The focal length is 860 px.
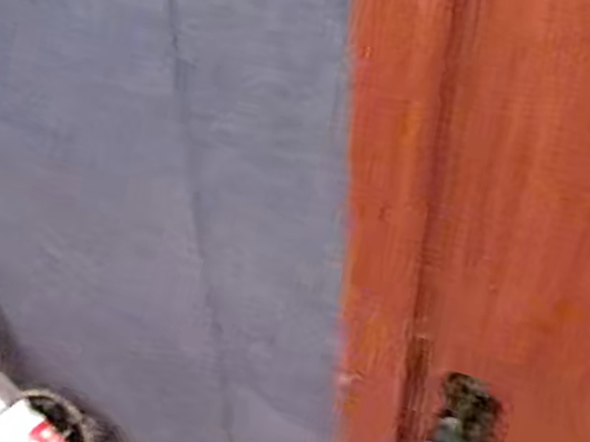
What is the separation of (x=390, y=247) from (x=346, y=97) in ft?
0.444

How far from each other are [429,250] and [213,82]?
0.220 metres

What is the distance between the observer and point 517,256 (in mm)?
620

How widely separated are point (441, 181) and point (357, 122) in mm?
71

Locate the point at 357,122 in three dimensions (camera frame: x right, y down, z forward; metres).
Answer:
(0.043, -0.070, 0.609)

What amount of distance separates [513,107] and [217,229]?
39.1cm

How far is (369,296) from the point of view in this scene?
72.2 cm

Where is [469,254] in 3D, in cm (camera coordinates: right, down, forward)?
(12.4, 2.3, 64.6)

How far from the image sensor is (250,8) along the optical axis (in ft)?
2.039

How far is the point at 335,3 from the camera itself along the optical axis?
568mm

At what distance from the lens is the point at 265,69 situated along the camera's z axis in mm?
652

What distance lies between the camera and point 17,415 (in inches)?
58.03

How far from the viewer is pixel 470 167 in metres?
0.588

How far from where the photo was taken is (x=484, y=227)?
24.45 inches

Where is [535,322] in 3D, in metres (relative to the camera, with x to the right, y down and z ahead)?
(0.172, 0.072, 0.660)

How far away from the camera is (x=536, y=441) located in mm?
742
